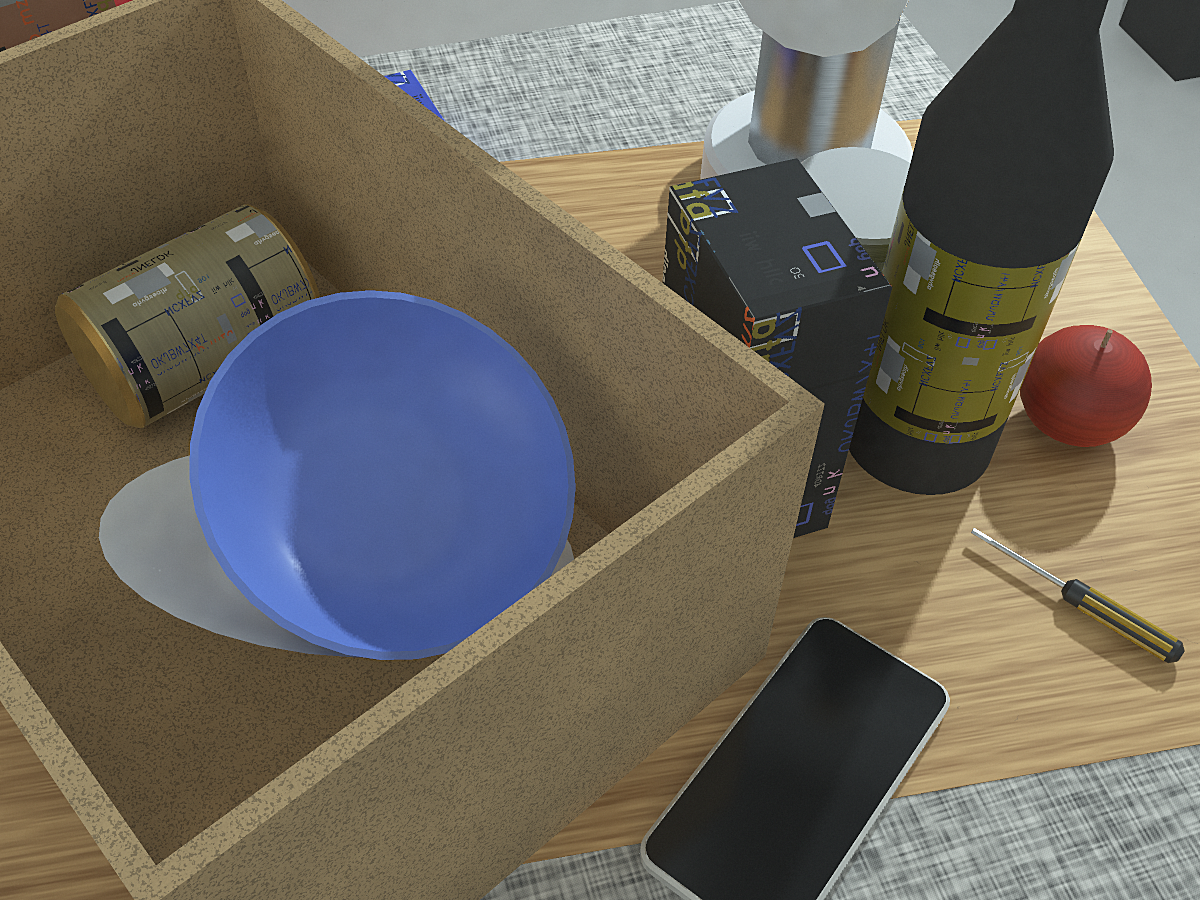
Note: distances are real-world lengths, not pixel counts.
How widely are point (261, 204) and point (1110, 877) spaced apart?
1.757ft

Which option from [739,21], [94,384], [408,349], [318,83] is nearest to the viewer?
[408,349]

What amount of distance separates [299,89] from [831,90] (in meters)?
0.28

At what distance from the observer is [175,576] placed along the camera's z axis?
0.49 metres

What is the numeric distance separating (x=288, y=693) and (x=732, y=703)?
0.19 metres

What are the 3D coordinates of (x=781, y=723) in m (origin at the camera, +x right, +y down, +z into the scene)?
(0.077, 0.116, 0.532)

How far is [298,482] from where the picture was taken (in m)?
0.49

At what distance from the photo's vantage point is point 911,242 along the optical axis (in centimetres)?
52.7

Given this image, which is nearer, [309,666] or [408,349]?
[408,349]

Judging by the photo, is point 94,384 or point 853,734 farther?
point 94,384

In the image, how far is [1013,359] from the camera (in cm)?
55.3

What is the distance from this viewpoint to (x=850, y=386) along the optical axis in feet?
1.72

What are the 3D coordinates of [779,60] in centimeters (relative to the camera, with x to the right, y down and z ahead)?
(9.7, -21.1, 67.8)

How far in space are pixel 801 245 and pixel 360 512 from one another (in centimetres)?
20.3

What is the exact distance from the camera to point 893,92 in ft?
2.75

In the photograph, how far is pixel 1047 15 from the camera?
0.45 meters

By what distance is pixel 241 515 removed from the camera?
0.46 m
